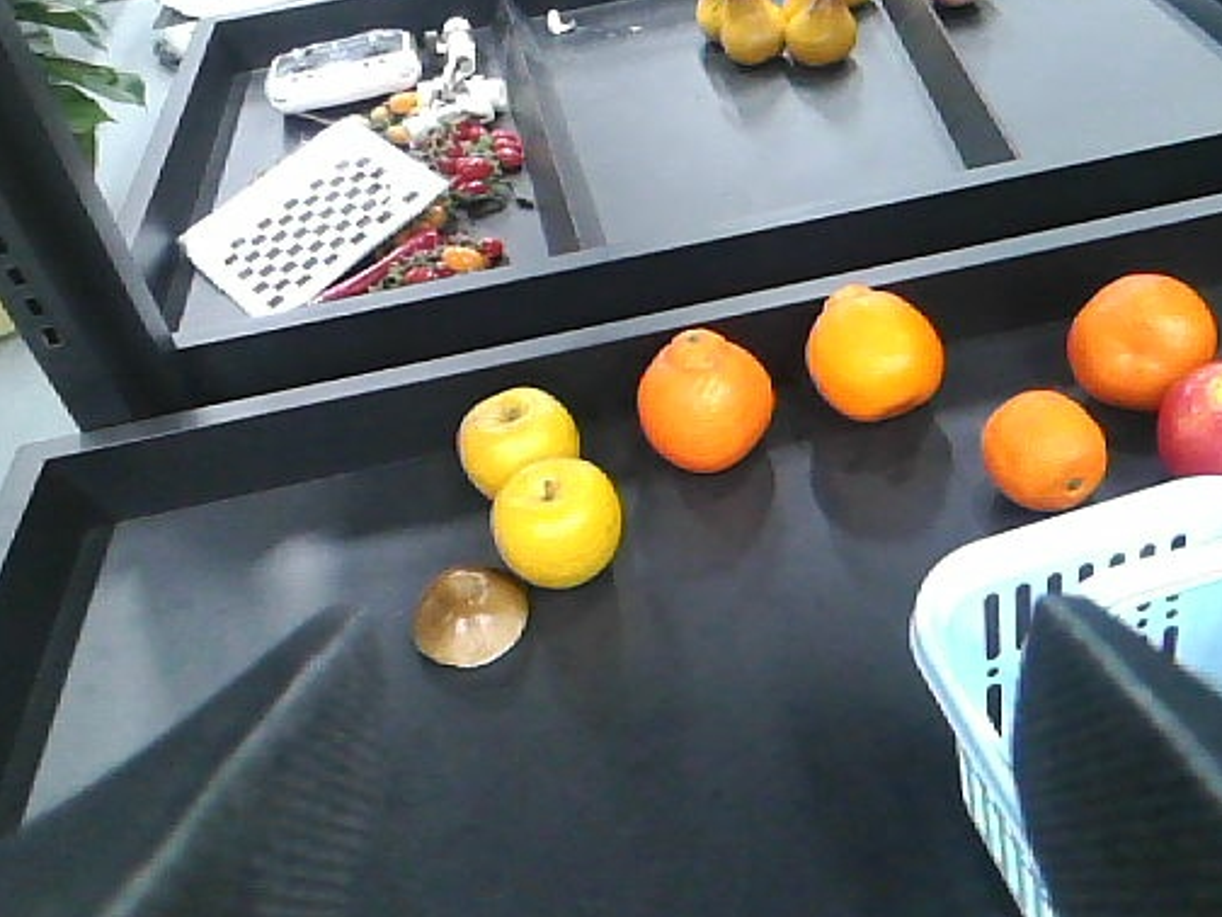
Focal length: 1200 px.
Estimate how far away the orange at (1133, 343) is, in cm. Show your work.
Physical span ≈ 9.3 cm
Edge pixels: (1085, 390), (1192, 288)
Span in pixels = √((1192 - 1085)² + (390 - 288)²) = 148 px
Distance = focal length · physical span / span in pixels = 1200 · 9.3 / 148 = 75.4 cm
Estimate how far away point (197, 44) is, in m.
1.361
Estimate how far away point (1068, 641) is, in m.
0.105
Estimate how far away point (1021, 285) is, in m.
0.881
